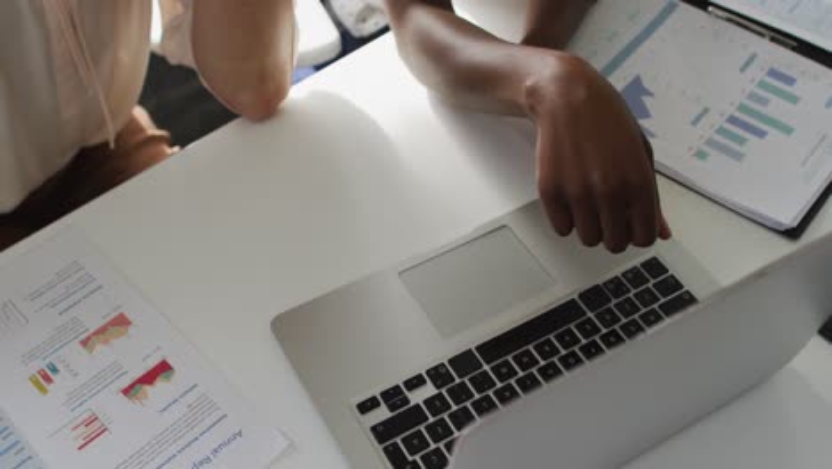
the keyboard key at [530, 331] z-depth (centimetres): 110.8
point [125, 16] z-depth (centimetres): 134.9
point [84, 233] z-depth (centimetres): 119.3
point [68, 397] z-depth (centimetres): 110.0
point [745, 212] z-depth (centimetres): 117.4
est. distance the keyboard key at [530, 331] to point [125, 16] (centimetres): 52.1
